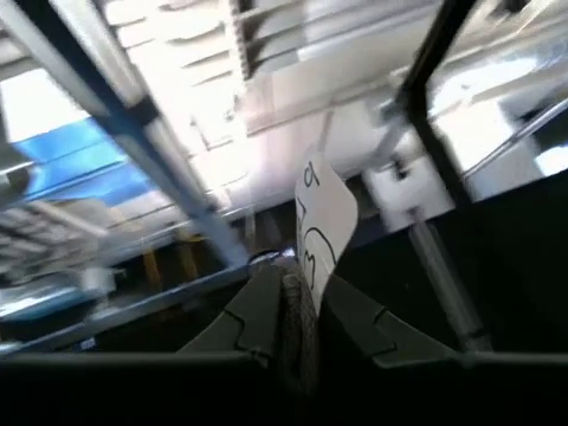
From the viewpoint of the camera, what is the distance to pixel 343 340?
0.225 feet

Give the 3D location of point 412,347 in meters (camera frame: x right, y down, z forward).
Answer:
(0.020, 0.022, 0.062)

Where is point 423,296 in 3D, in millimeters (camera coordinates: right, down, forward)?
(483, 292, 1364)

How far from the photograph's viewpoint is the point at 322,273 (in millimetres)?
82

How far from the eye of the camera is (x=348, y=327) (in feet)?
0.227

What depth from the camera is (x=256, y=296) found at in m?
0.080

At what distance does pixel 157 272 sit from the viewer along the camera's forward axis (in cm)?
344.5

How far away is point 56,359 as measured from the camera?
0.110 feet

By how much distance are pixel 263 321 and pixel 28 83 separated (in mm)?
1725

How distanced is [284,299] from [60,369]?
0.053 metres

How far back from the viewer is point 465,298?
1320 millimetres

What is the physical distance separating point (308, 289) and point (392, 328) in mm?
23

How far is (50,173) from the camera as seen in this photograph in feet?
5.710

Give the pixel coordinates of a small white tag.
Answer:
(320,225)
